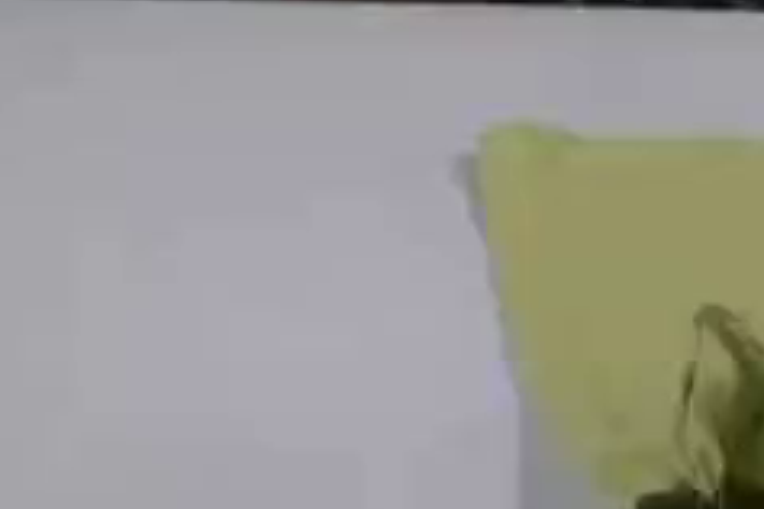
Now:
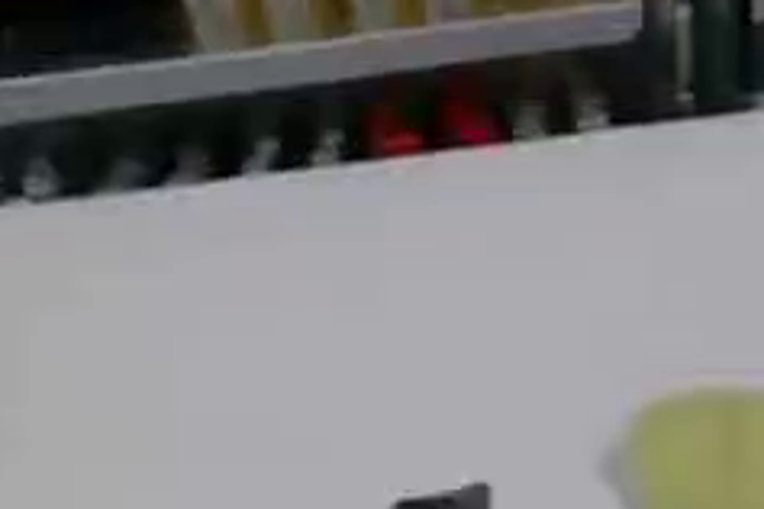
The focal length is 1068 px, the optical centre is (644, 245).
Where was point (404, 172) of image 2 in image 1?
[293, 10]
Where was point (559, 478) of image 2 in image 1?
[369, 236]
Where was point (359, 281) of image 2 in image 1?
[223, 86]
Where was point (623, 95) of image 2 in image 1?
hidden
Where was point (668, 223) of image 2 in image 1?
[512, 79]
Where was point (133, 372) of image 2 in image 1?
[1, 125]
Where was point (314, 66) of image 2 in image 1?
out of view
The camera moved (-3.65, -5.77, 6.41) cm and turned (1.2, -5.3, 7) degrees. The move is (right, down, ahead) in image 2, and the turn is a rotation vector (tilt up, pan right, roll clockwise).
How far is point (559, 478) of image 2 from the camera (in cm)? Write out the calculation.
In image 1: (369, 236)
Lens distortion: small
Corrected for the turn = (369, 236) rotated by (-1.2, 5.3, -7) degrees = (474, 285)
Shift in y = 285 - 478 = -193 px
Pixels from centre = 285 - 245 = 40 px
Depth = (focal length × move down - pixels from centre × move ahead) / shift = (1068 × (-5.77) - 40 × 6.41) / (-193) = (-6162.36 - 256.4) / (-193) = -6418.76 / (-193) = 33.3 cm
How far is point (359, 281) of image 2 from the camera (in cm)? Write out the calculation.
In image 1: (223, 86)
Lens distortion: small
Corrected for the turn = (223, 86) rotated by (-1.2, 5.3, -7) degrees = (320, 158)
Shift in y = 158 - 281 = -123 px
Pixels from centre = 158 - 245 = -87 px
Depth = (focal length × move down - pixels from centre × move ahead) / shift = (1068 × (-5.77) - (-87) × 6.41) / (-123) = (-6162.36 - (-557.67)) / (-123) = -5604.69 / (-123) = 45.6 cm
